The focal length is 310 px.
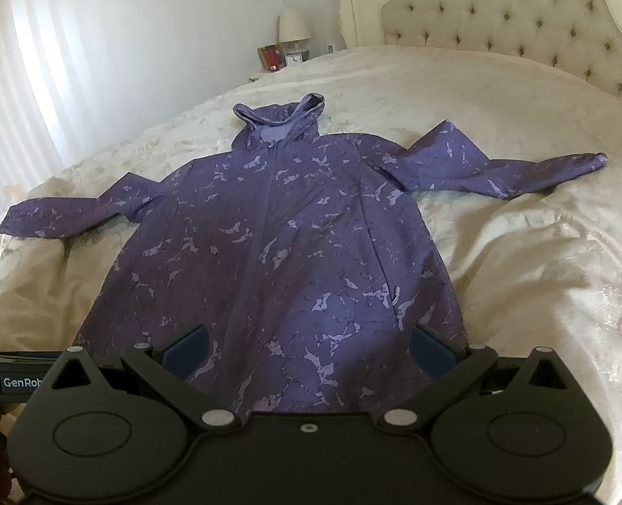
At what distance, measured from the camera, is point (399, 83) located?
0.836m

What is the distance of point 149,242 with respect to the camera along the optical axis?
1.349 ft

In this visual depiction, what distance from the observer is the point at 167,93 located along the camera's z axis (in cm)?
136.4

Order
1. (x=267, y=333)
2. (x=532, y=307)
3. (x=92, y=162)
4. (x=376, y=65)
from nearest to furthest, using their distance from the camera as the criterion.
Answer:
(x=532, y=307) → (x=267, y=333) → (x=92, y=162) → (x=376, y=65)

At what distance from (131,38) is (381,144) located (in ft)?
4.718

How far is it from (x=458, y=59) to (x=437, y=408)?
1262 mm

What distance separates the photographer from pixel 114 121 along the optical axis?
1230mm

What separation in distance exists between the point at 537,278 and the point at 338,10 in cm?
180.0

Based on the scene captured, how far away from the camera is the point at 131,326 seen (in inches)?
12.13

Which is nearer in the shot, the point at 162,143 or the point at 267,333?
the point at 267,333

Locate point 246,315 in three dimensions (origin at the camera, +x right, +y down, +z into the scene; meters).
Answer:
(-0.064, 0.063, 0.299)

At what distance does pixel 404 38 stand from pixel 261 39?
2.937 ft

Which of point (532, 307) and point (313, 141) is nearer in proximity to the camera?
point (532, 307)

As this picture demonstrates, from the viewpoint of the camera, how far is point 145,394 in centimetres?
6.9

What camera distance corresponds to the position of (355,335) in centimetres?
27.2

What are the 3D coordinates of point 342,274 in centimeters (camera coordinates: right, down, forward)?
(3.2, 2.2, 31.0)

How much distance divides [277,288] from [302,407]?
12.5 cm

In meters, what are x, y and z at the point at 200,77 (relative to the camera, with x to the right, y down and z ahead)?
(-0.617, -0.987, 1.452)

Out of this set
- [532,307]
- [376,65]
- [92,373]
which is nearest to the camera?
[92,373]

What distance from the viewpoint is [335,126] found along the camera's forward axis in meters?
0.645

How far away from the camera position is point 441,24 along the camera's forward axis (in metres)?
1.006

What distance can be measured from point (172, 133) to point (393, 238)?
28.85 inches
